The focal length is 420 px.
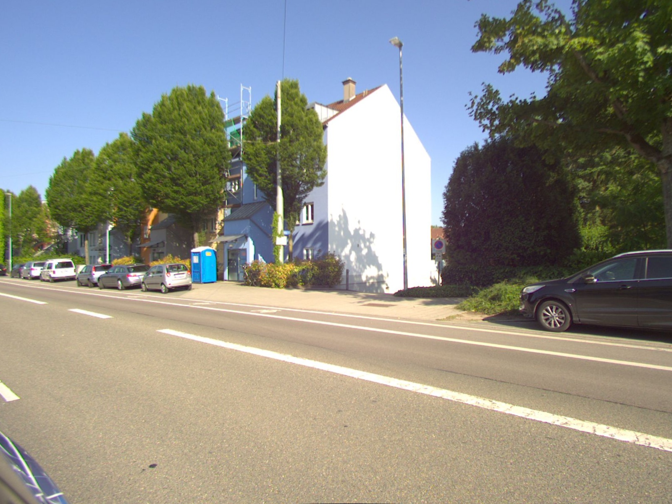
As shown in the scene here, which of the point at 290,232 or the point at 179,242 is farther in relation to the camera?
the point at 179,242

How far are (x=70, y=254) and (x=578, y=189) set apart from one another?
5733 cm

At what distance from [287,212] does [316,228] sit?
272cm

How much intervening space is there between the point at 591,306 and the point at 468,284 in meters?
8.09

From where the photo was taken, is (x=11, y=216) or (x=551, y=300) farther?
(x=11, y=216)

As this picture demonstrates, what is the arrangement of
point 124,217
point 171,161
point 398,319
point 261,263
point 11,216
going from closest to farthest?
point 398,319 → point 261,263 → point 171,161 → point 124,217 → point 11,216

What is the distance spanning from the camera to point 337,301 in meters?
16.1

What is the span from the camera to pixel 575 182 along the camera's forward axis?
1637cm

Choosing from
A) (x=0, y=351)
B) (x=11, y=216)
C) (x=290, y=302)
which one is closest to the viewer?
(x=0, y=351)

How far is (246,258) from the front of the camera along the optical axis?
1023 inches

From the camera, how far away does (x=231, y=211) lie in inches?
1253

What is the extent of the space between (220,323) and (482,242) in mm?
10584

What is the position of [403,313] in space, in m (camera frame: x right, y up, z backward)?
(2.02, -1.76, -12.38)

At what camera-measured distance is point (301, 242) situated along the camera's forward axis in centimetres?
2634

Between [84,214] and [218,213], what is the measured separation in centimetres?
1905

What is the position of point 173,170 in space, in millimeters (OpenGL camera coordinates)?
(-10393, 5075, -27308)

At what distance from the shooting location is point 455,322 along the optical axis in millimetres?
10581

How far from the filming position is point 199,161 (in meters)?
27.9

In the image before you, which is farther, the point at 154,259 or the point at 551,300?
the point at 154,259

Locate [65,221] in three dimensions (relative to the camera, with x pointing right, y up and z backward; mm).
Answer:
(-27150, 3028, -43237)

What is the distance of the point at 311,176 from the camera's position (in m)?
21.6

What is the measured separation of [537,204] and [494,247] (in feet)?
7.22

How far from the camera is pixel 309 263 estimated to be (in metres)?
22.7
